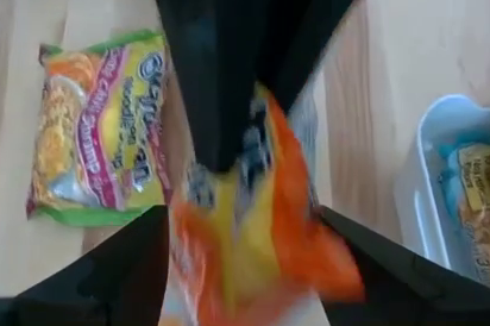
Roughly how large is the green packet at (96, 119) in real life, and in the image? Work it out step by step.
True size ≈ 13.3 cm
Opposite edges: (95, 45), (98, 225)
Apparent size = √((98 − 95)² + (225 − 45)²) = 180 px
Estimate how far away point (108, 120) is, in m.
0.263
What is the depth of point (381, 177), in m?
0.249
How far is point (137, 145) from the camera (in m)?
0.254
